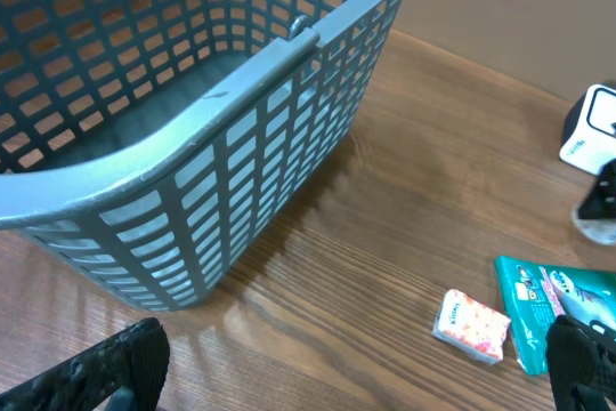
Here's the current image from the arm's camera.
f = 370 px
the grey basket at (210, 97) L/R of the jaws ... Left
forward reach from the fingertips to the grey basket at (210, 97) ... 8.9 centimetres
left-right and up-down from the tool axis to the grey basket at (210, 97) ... Left by 6.2 centimetres, then up by 4.5 centimetres
